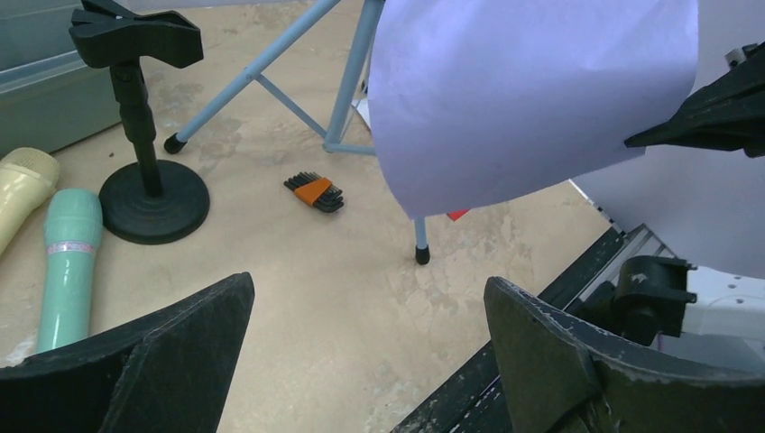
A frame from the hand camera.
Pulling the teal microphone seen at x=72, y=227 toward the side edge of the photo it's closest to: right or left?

Left

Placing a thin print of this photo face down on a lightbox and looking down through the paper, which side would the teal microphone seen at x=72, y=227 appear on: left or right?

Right

